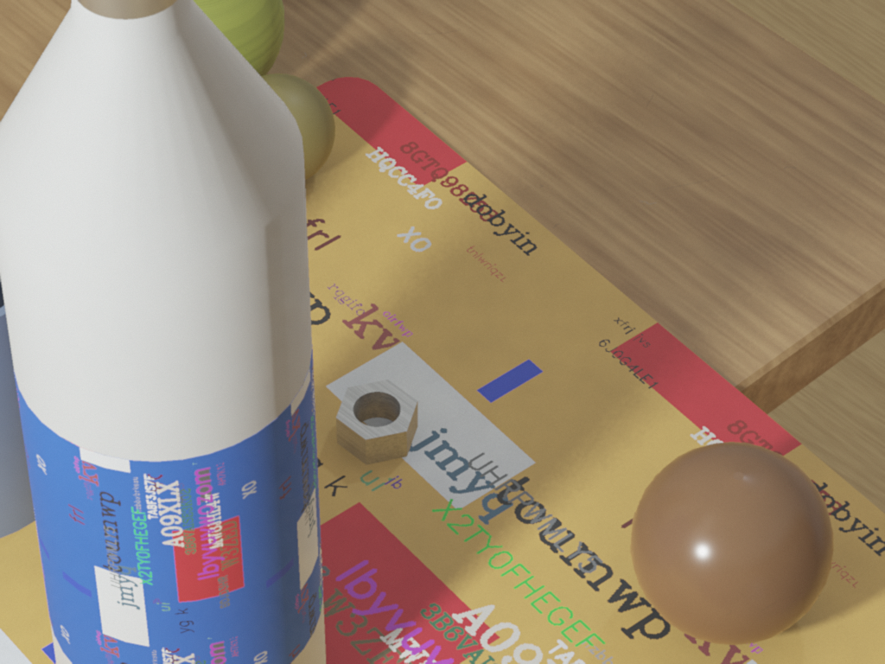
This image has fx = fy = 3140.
Prompt: The point at (792,427) or the ball at (732,543): which one is nearer the camera?
Response: the ball at (732,543)

Prompt: The nut at (372,406) or the point at (168,545): which one is nearer the camera?
Response: the point at (168,545)

Prompt: The point at (640,329) or the point at (278,282): which one is nearer the camera?
Response: the point at (278,282)

Prompt: Which one is farther, camera-wise: the point at (280,615) or the point at (402,285)?
Response: the point at (402,285)

Prompt: What is the depth value of the point at (654,600)?
Response: approx. 102.4 centimeters

Prompt: dist the nut at (372,406) to the ball at (732,543)?
Response: approx. 16.8 centimeters

